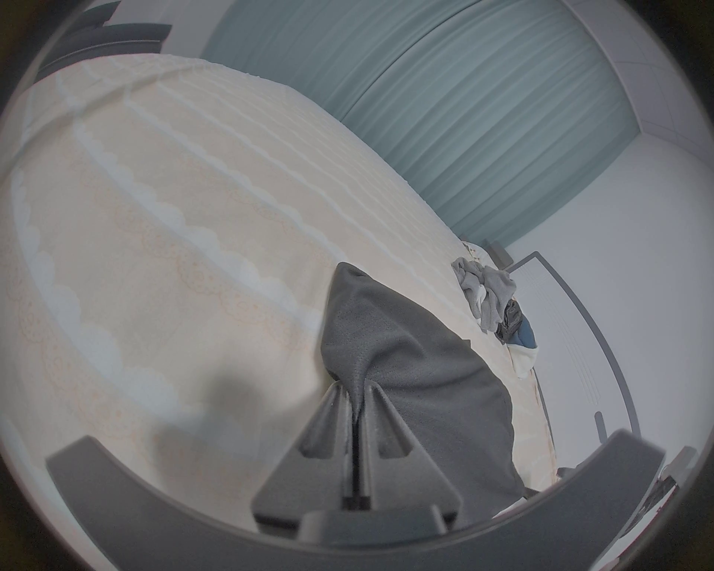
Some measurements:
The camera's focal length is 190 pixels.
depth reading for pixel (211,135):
14 centimeters
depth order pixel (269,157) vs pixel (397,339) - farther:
pixel (269,157)
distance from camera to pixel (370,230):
26 centimeters
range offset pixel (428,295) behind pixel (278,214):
12 centimeters
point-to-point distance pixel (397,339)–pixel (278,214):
14 centimeters
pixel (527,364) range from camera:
48 centimeters
